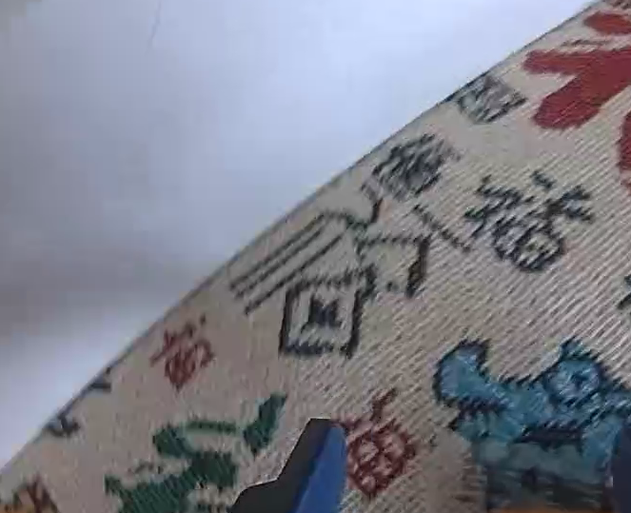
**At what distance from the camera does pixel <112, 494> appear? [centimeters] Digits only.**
15.1

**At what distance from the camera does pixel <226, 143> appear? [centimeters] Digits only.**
14.7

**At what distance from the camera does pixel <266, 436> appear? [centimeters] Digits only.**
14.7

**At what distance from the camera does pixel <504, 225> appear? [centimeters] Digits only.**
15.8

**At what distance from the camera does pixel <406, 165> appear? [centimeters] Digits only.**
17.8

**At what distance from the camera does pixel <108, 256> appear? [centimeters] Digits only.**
14.6

